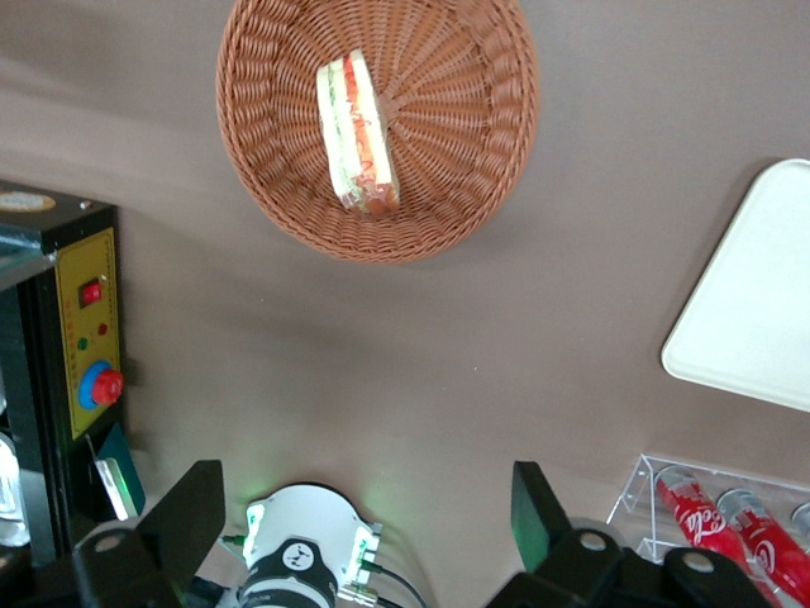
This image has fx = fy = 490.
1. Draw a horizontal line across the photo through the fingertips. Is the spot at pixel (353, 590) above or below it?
below
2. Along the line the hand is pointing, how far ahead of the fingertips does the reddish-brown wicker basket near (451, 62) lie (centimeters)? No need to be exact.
~35 cm
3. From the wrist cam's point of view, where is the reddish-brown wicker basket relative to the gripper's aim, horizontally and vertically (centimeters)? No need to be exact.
6 cm right and 24 cm up
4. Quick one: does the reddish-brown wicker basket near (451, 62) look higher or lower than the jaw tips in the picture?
higher
